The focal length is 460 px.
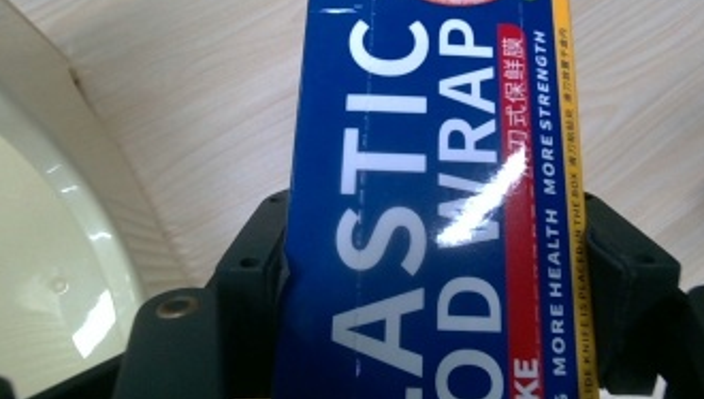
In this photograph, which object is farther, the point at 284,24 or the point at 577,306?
the point at 284,24

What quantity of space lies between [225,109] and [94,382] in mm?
281

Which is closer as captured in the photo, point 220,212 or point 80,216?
point 80,216

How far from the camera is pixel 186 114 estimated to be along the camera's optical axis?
12.81 inches

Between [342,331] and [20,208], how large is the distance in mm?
311

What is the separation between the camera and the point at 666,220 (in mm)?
355

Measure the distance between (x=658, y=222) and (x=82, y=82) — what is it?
438 mm

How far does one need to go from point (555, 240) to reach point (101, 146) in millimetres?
250

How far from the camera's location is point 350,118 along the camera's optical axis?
0.286ft

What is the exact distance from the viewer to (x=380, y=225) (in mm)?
82

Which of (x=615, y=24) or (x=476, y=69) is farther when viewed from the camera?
(x=615, y=24)

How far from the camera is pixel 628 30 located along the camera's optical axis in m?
0.37

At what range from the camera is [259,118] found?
331mm

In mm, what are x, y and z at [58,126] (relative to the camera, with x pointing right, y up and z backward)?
(-113, 28, -186)

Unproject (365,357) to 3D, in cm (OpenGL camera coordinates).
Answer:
(0.2, -2.6, -7.7)

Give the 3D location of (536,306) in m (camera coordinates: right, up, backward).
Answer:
(0.032, -0.018, -0.078)

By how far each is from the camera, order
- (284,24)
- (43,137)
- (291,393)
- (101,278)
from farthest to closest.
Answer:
(284,24)
(101,278)
(43,137)
(291,393)

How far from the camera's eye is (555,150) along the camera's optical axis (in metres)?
0.09

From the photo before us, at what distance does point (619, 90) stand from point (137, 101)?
1.205ft

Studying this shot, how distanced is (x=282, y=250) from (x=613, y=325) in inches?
2.24

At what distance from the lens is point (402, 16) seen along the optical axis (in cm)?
9.2

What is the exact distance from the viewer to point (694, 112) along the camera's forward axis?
0.37m

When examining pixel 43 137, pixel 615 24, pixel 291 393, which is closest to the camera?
pixel 291 393
